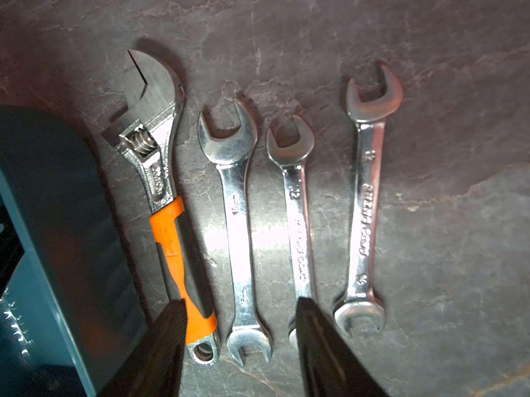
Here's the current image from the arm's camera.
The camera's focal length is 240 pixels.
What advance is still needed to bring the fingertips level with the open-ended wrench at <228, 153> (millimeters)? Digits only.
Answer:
72
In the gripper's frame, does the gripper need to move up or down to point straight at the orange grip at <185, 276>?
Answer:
down
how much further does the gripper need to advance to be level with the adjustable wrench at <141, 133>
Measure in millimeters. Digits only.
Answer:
76
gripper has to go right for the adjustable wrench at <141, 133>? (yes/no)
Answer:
No.
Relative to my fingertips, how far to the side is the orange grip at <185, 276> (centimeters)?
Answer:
3.5 to the left
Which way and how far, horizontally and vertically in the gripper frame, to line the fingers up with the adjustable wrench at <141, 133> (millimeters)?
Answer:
58 to the left, 45 up
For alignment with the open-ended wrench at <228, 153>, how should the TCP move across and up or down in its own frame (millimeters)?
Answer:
7 to the left, 35 up
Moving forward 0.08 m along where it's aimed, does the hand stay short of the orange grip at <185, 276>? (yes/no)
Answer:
No.
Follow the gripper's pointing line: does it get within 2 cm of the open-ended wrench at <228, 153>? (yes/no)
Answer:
No.
